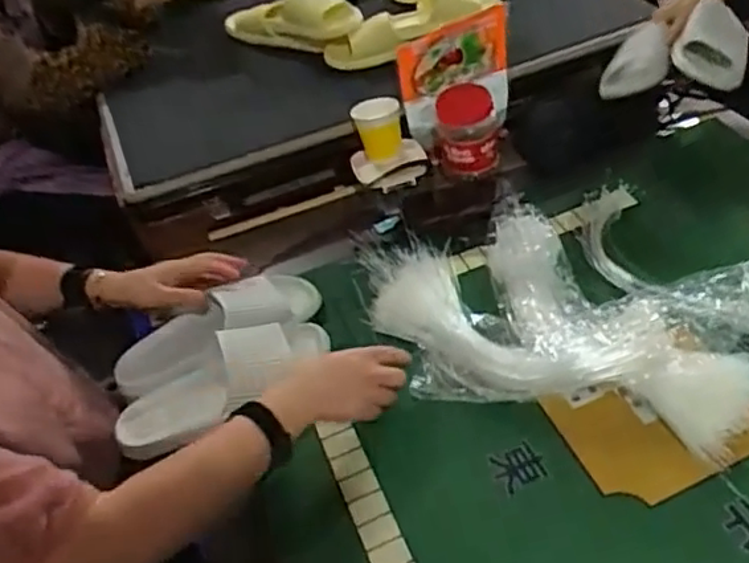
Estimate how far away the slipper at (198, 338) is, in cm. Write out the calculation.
Edges: (113, 373), (312, 283)
Actual size across the line of sight ≈ 27.7 cm
Apparent size = √((312 - 113)² + (373 - 283)²) = 218 px
Focal length ≈ 760 px
Depth = focal length × actual size / apparent size = 760 × 27.7 / 218 = 96.6 cm
